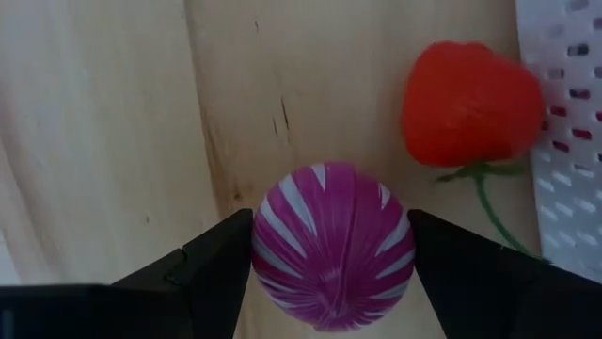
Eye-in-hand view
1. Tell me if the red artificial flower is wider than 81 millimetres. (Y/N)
N.
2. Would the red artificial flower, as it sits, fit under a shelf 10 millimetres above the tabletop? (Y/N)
N.
